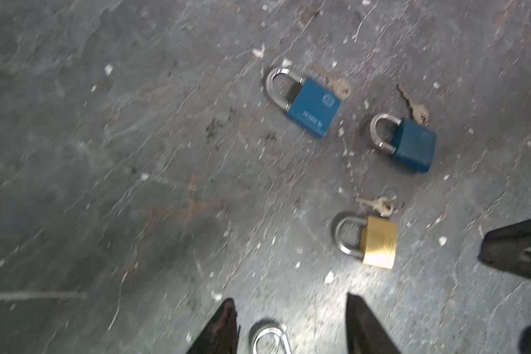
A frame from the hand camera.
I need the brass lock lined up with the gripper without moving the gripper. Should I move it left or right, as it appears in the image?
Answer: left
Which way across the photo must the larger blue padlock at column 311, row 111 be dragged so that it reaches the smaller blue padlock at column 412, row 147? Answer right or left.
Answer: right
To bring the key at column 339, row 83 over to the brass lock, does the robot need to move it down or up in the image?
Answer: down
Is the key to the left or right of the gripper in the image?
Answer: right
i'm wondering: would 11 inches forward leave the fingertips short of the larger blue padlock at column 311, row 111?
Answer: nope
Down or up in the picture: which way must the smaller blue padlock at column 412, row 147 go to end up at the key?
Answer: up
